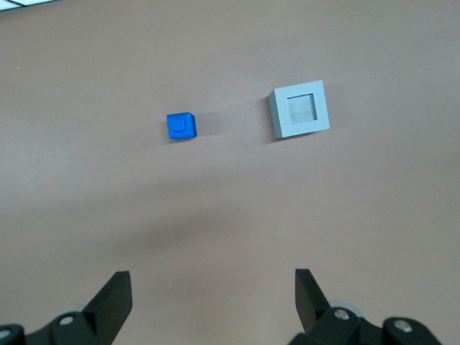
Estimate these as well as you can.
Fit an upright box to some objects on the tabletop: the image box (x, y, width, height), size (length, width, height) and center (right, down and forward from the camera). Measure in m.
blue cube: [167, 112, 30, 27]; [0.047, 0.047, 0.081]; [-0.091, -0.090, 0.549] m

